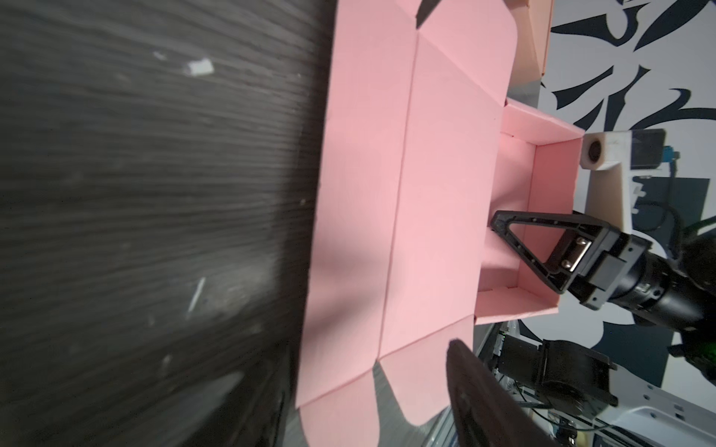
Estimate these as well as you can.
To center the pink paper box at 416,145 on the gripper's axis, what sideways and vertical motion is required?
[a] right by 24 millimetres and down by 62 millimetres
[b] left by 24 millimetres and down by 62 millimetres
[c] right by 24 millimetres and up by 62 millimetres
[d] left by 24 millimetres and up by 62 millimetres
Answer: c
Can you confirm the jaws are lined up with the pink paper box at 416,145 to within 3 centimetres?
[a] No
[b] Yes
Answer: a
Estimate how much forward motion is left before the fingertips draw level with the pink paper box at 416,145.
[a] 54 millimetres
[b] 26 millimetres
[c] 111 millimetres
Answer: a
